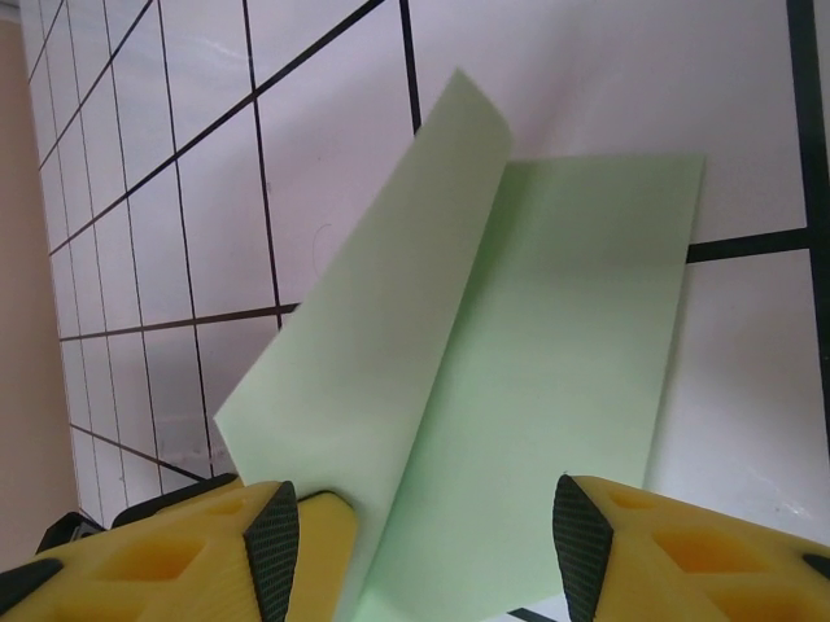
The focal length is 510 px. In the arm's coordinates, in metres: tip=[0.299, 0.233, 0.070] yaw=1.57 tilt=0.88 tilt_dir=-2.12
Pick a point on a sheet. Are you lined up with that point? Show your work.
Sheet: at (545, 363)
Spot straight below the gripper: (585, 437)
Offset right in the image: about -0.011 m
Offset up in the image: about 0.019 m
Image right, in the arm's axes = (cos(yaw), sin(yaw)) = (cos(1.57), sin(1.57)) = (0.001, 1.000)
Image up, in the arm's axes = (-sin(yaw), cos(yaw)) = (-1.000, 0.001)
Move = offset right * image right + offset up * image up = -0.011 * (0.001, 1.000) + 0.019 * (-1.000, 0.001) = (-0.019, -0.011) m
Goal = tip + move = (0.299, 0.233) + (-0.019, -0.011) = (0.280, 0.222) m
Distance to move = sqrt((-0.019)^2 + (-0.011)^2) = 0.022 m
Lined up (within 0.02 m)? 0.022 >= 0.02, so no
